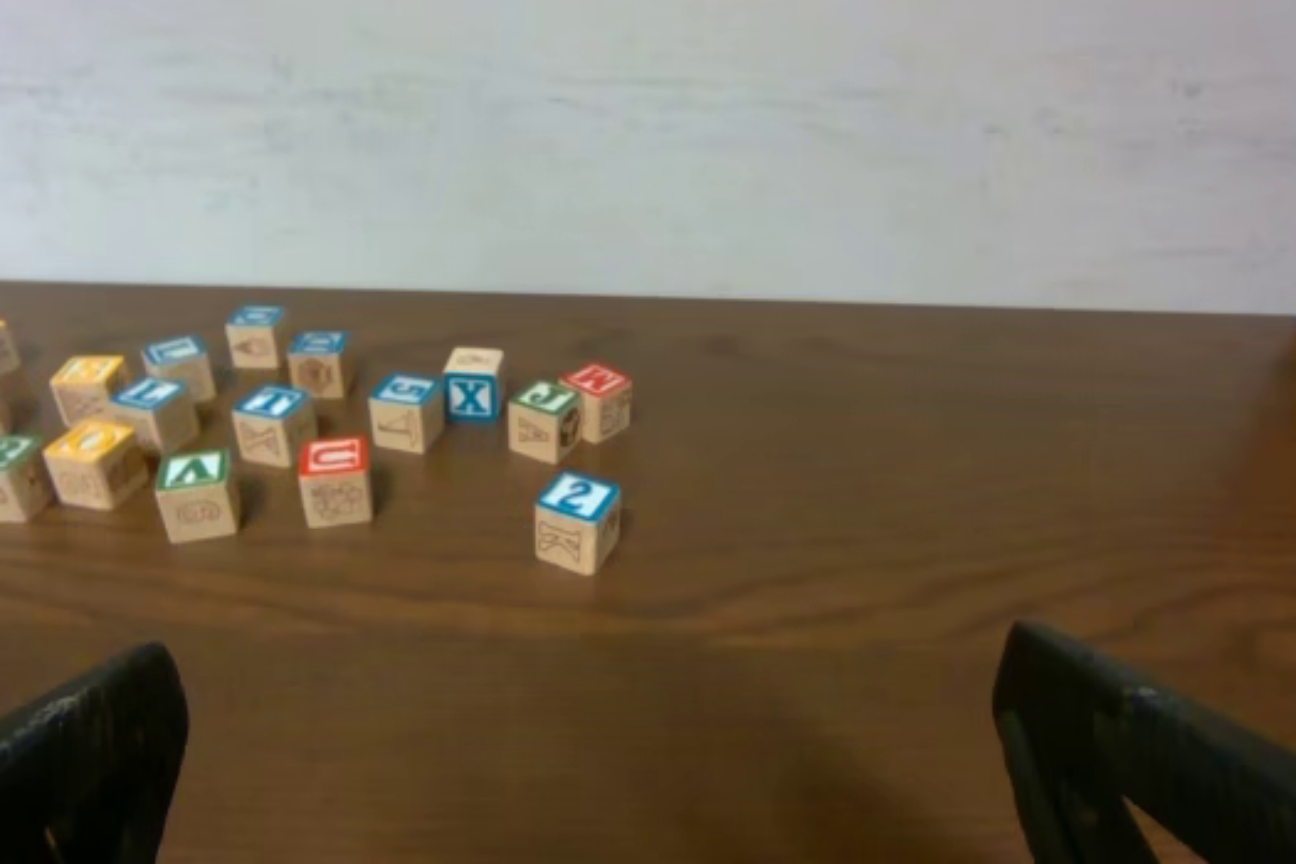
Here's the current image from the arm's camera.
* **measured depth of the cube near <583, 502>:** 14 in
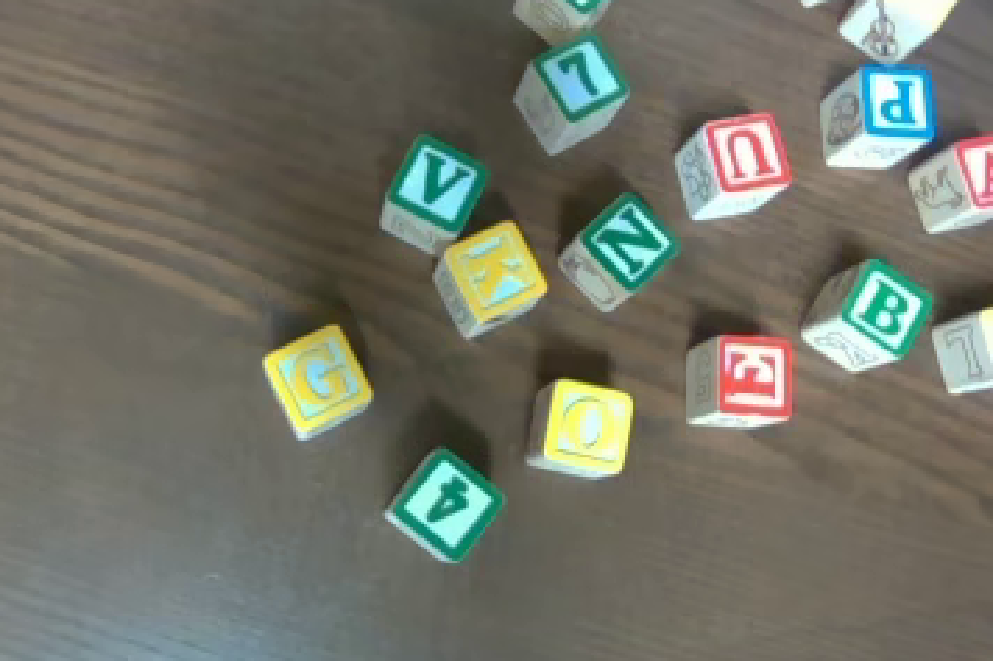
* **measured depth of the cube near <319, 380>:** 13 in
